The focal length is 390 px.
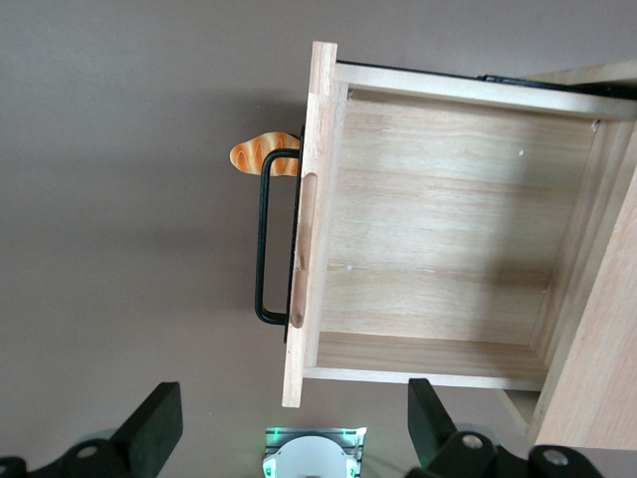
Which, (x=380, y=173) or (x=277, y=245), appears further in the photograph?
(x=277, y=245)

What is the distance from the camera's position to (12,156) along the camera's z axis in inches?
22.62

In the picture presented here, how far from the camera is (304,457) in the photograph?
0.726 metres

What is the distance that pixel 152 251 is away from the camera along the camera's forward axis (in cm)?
63.2

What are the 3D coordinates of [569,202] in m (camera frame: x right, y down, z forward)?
(0.262, -0.044, 0.405)

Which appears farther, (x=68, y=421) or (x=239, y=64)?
(x=68, y=421)

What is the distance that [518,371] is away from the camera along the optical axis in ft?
1.339

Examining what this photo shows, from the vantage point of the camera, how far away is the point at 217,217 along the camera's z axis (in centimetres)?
61.8

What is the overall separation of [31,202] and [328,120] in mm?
560

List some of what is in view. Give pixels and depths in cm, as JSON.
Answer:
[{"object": "thin black bar handle", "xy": [262, 244], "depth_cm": 35.2}]

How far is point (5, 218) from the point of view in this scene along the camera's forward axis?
1.980 feet

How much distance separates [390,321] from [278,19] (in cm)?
43.1

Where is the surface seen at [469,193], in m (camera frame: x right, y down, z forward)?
(0.152, -0.053, 0.397)

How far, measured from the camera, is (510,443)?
0.790 m

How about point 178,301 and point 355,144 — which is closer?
point 355,144

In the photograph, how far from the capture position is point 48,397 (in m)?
0.714

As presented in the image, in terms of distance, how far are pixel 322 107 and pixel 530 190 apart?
254 mm

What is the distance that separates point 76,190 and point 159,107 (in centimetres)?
18.9
